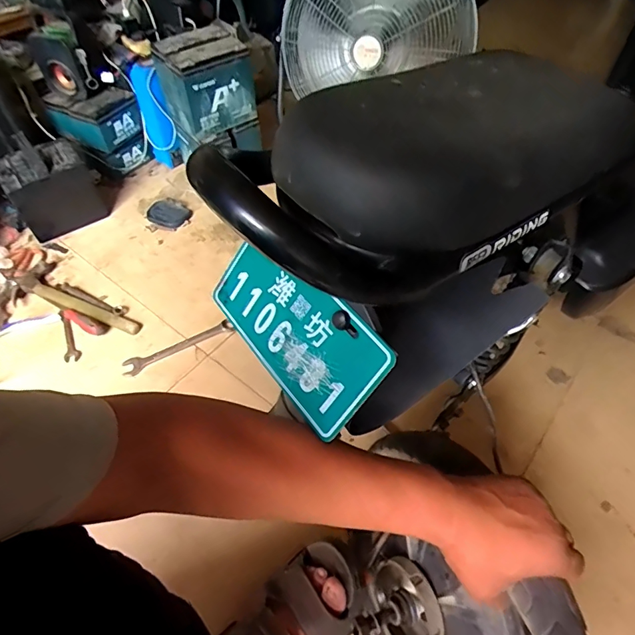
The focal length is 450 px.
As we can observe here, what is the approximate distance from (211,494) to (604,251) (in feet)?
1.897

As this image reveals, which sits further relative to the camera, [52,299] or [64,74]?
[64,74]

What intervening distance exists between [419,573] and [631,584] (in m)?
0.423

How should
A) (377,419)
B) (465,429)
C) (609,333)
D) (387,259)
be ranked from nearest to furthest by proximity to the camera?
(387,259) → (377,419) → (465,429) → (609,333)

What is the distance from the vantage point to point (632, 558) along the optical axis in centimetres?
70.0

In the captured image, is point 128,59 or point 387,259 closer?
point 387,259

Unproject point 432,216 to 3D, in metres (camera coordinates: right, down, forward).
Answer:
(0.069, -0.060, 0.268)

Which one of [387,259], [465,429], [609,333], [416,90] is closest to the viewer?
[387,259]

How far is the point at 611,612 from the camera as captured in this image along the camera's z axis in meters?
0.652

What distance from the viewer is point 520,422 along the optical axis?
0.826 metres

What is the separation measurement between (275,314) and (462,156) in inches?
7.64

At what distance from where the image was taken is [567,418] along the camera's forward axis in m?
0.843

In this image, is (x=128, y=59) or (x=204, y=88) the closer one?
(x=204, y=88)

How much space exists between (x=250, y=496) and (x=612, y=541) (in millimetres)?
692

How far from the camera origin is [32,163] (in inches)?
40.38

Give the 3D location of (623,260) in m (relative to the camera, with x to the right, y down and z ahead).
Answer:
(0.413, -0.077, 0.605)

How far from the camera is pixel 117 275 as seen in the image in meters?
1.057

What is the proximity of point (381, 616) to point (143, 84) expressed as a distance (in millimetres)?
1278

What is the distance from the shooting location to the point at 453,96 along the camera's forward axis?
1.057ft

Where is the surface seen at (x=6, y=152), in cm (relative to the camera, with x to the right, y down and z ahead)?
(-73.0, -38.7, 105.4)

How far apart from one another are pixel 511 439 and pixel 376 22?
39.96 inches

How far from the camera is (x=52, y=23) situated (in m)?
1.073

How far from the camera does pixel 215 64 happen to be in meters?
1.023
